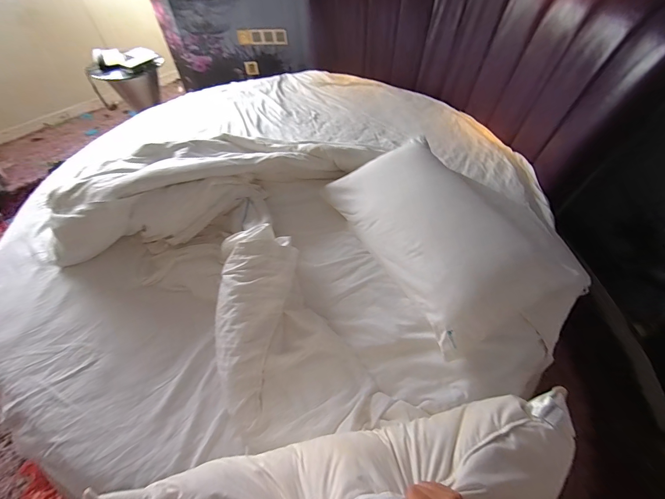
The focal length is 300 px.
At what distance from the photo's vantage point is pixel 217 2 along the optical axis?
1.911 metres

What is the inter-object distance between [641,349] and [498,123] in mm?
1299

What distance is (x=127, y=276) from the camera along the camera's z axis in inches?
40.38

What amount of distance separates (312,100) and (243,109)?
40.3cm

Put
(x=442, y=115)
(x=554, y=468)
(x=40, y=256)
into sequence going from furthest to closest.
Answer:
(x=442, y=115) → (x=40, y=256) → (x=554, y=468)

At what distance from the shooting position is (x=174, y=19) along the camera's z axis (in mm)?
1977

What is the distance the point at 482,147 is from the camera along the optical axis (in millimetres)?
1491

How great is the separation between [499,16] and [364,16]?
72.5 cm

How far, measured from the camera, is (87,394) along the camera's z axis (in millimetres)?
801

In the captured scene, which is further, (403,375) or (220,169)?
(220,169)

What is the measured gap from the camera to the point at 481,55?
1437 mm

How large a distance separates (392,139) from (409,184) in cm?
62.6

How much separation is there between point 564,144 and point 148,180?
1631 mm

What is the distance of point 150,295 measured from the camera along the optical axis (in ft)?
3.198

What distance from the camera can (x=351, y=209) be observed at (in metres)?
1.120

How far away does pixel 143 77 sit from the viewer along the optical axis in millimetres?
2121

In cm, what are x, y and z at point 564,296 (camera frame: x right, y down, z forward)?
(75.0, 15.3, 95.9)

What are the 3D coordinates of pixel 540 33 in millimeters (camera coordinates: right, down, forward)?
(825, -856, 1180)

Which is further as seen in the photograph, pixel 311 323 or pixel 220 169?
pixel 220 169

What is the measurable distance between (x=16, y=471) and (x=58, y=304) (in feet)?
2.211

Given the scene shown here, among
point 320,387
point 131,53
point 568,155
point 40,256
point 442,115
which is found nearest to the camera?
point 320,387

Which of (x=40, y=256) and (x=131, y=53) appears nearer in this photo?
(x=40, y=256)

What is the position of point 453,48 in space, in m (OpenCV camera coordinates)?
(0.615, -1.018, 1.511)
